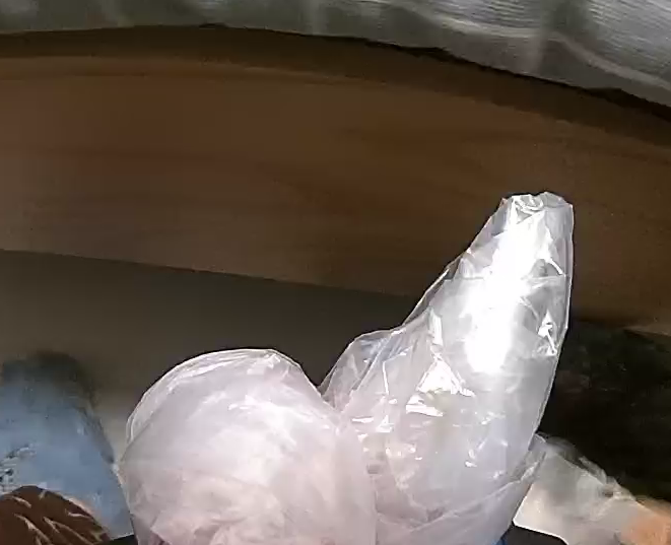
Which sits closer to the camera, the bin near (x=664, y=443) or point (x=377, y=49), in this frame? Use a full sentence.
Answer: Looking at the bin near (x=664, y=443) and point (x=377, y=49), what sits nearer the lens is point (x=377, y=49).
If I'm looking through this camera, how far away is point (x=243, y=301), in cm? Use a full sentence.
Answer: The camera is separated from point (x=243, y=301) by 57.2 centimeters.
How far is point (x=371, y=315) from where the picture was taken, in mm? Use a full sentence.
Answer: Measured from the camera, point (x=371, y=315) is 578 millimeters away.
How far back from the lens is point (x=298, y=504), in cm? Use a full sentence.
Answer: Looking through the camera, point (x=298, y=504) is about 7.5 centimeters away.
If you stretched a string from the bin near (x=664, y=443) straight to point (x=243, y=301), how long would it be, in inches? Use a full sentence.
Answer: The distance of the bin near (x=664, y=443) from point (x=243, y=301) is about 14.9 inches.
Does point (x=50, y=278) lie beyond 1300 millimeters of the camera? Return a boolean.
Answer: False
